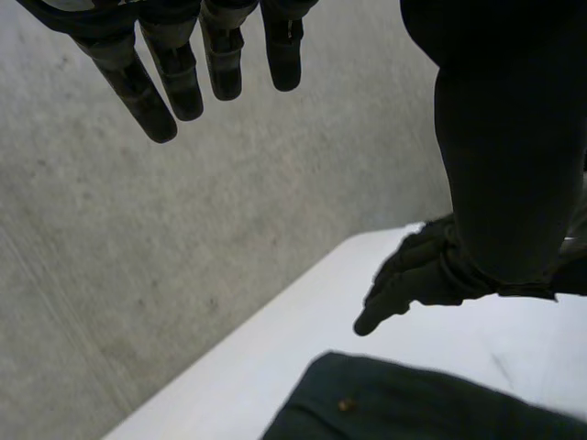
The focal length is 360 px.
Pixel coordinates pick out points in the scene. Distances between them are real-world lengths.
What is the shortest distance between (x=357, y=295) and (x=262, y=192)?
1.040 ft

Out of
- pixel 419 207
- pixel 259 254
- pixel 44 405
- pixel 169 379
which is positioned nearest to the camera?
pixel 44 405

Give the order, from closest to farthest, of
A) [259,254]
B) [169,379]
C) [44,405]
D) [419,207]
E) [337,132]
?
[44,405] < [169,379] < [259,254] < [337,132] < [419,207]

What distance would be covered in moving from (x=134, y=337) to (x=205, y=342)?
0.135 metres

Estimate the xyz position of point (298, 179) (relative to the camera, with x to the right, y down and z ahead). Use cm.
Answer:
(1.0, -10.8, 89.0)

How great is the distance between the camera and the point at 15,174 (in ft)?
1.752

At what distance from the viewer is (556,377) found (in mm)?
319

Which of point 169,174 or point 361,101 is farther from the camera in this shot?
point 361,101

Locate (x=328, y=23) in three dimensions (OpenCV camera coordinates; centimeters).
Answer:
(9.9, -57.4, 102.7)

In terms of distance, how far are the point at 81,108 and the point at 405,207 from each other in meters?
0.935

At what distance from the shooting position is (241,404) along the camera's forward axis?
495mm

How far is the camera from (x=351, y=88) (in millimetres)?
1063

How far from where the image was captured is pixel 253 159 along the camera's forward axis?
0.811m

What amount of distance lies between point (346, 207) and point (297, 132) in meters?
0.244

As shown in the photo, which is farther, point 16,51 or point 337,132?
point 337,132

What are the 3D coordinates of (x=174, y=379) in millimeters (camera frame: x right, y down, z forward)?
(-215, 282, 643)

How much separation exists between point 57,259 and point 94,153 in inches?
7.26

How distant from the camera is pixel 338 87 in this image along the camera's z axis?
1.027m

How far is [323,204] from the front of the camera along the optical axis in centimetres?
93.7

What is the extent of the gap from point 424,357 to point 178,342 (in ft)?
1.450

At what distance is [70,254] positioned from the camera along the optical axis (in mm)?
567

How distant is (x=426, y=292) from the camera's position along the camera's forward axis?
0.678ft

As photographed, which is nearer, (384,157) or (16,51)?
(16,51)
